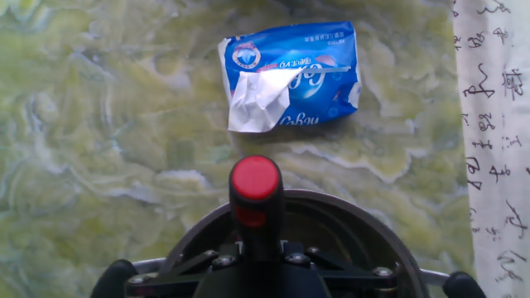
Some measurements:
Could you tell me whether the blue-and-white tissue pack would fit into a gap 6 centimetres wide?

nope

Estimate depth: the blue-and-white tissue pack. In centimeters, please. Roughly is fine. Don't use digits.

thirty-nine centimetres

